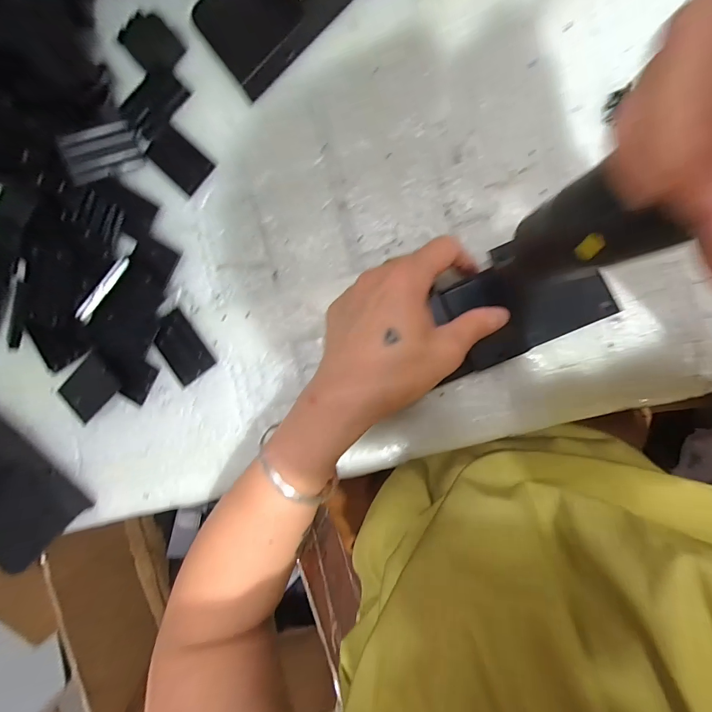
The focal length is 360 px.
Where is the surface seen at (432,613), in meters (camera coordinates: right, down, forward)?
(0.039, 0.132, 0.187)

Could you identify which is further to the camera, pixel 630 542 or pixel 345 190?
pixel 345 190

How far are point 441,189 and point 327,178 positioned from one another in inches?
3.34

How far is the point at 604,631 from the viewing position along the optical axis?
16.1 centimetres

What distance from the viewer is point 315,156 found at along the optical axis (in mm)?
277

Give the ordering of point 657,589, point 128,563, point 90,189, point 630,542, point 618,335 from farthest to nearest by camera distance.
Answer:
point 128,563 → point 90,189 → point 618,335 → point 630,542 → point 657,589

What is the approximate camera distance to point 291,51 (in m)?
0.268

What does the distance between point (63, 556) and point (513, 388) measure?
0.840 meters

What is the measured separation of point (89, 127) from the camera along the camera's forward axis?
0.955 ft

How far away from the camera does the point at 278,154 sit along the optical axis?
280 mm

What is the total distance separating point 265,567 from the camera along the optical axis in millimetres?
217

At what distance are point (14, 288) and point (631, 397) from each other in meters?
0.475

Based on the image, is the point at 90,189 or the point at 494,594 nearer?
the point at 494,594

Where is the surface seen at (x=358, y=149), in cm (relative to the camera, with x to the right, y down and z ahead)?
(0.2, -15.4, 27.2)

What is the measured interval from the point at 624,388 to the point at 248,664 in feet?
1.006

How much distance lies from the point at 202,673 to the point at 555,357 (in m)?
0.302

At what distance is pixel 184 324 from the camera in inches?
11.32

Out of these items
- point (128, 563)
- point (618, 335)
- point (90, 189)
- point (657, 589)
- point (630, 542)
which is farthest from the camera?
point (128, 563)

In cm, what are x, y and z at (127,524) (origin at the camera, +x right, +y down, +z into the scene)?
(-50.7, 37.3, 81.0)

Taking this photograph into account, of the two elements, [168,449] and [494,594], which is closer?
[494,594]

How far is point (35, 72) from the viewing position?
265mm

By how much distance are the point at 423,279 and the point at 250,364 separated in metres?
0.154

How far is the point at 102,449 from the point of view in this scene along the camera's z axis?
0.970ft
